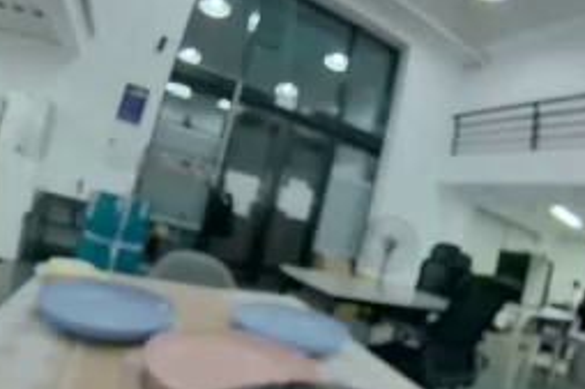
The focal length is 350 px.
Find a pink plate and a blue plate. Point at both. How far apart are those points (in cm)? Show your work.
Pink plate: pixel (183, 364), depth ~ 44.6 cm
Blue plate: pixel (312, 332), depth ~ 73.8 cm
Offset in the image plane ~ 20.9 cm
Depth offset = 73.8 - 44.6 = 29.2 cm
Total distance = sqrt(offset in the image plane**2 + depth offset**2) = sqrt(20.9**2 + 29.2**2) = 35.9 cm
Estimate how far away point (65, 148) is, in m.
3.35
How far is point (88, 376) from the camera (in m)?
0.37
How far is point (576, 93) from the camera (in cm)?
387.5
